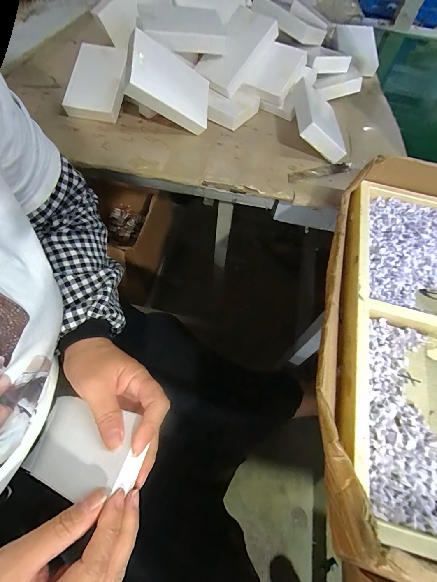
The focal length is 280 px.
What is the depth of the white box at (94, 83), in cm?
39.1
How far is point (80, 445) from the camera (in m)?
0.236
